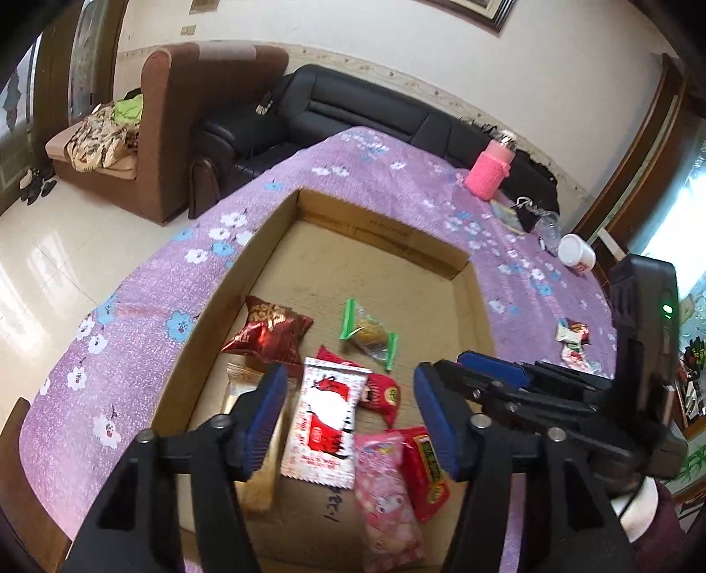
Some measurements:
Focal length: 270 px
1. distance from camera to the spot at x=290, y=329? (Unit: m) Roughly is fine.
Maybe 0.16 m.
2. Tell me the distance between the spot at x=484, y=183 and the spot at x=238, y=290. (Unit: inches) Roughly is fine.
Best guess: 24 in.
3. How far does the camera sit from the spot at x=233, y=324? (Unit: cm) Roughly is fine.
About 18 cm from the camera.
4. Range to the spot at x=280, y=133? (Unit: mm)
The camera is 1217 mm from the spot at x=280, y=133.
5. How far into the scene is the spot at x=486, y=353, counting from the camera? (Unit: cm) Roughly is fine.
The spot at x=486, y=353 sits about 21 cm away.
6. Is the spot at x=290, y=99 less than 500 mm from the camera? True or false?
false
